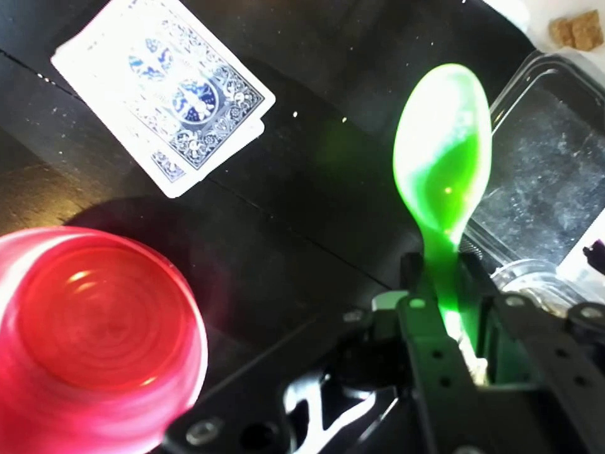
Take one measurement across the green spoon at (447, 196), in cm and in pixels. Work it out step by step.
Real span ≈ 2.7 cm
Edge pixels: (399, 192), (479, 200)
Apparent span = √((479 - 399)² + (200 - 192)²) = 80 px
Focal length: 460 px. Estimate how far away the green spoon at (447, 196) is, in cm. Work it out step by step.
Distance = focal length × real span / apparent span = 460 × 2.7 / 80 = 15.5 cm
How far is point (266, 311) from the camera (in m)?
0.28
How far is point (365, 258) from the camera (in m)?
0.28
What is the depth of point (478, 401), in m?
0.08
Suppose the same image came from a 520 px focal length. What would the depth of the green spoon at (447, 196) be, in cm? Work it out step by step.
Distance = focal length × real span / apparent span = 520 × 2.7 / 80 = 17.6 cm
